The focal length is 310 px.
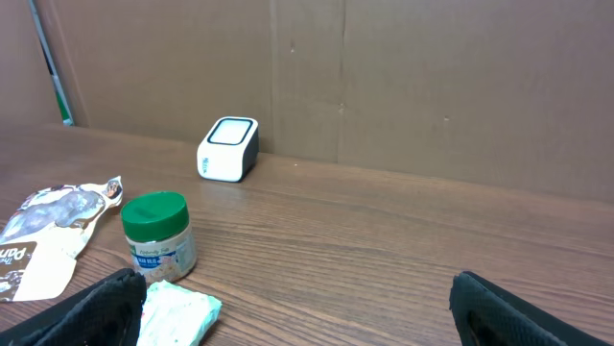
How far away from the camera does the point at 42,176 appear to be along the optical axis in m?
0.591

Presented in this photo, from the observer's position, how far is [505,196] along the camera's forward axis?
1.731 ft

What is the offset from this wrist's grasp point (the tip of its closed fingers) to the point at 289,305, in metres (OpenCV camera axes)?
(-0.015, 0.102, 0.224)

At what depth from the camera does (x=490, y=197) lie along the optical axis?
52.4 centimetres

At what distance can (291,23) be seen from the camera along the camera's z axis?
0.581 metres

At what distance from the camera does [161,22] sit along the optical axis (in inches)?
27.25

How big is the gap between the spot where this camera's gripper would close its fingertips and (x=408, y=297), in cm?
27.6

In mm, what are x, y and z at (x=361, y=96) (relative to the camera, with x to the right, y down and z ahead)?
(108, -142, 589)

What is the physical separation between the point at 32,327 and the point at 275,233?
0.377 meters

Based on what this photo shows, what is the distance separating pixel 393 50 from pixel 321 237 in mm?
347

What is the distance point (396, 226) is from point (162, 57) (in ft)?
2.117

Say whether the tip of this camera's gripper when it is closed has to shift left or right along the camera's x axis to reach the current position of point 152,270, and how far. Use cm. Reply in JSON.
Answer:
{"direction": "left", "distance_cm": 16.0}

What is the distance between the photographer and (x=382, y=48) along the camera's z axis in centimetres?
54.4

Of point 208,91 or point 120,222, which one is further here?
point 208,91

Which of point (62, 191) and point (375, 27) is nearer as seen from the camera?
point (62, 191)

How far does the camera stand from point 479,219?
46.3 centimetres

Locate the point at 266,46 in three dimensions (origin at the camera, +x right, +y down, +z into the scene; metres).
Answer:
(-0.076, -0.248, 0.618)

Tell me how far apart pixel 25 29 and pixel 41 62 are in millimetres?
90

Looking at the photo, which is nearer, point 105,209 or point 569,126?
point 105,209

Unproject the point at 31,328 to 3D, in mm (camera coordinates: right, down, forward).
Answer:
(-52, 30, 59)

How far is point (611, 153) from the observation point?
48.4 centimetres

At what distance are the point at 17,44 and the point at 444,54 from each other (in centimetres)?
110.5

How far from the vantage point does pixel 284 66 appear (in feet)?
2.033

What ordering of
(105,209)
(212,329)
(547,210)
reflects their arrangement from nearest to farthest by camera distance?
1. (212,329)
2. (105,209)
3. (547,210)

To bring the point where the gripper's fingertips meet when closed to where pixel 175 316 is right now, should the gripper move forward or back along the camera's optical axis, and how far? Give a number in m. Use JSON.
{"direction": "forward", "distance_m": 0.174}

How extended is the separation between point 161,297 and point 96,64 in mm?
808

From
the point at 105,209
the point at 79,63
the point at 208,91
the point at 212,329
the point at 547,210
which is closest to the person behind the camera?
the point at 212,329
